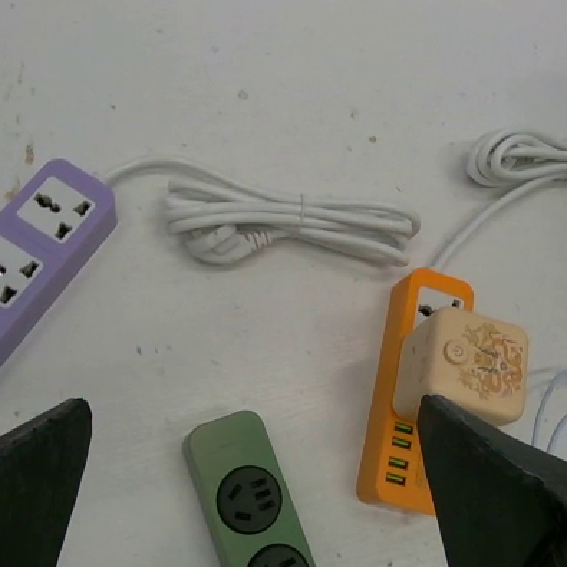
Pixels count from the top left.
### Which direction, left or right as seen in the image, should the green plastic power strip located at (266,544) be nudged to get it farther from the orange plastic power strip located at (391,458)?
left

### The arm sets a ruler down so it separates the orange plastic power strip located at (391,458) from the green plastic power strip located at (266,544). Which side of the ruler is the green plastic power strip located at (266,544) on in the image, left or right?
left

